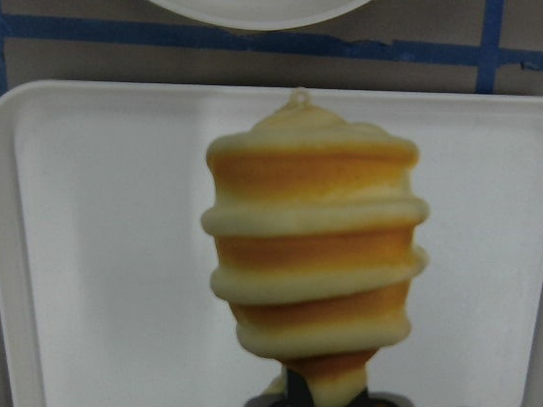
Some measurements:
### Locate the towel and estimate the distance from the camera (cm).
No towel in view.

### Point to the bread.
314,250

